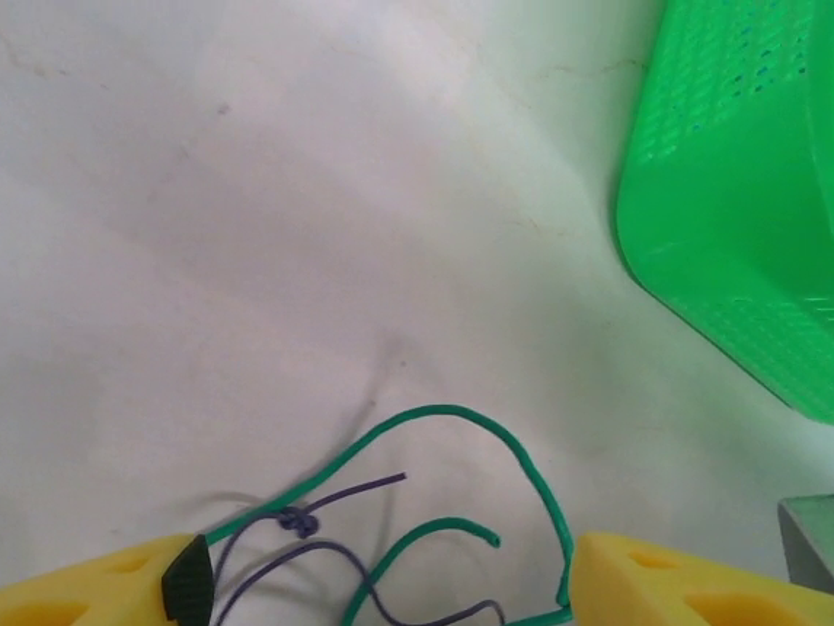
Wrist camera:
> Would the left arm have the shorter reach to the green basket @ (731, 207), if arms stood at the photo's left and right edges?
No
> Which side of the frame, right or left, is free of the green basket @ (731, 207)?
Left
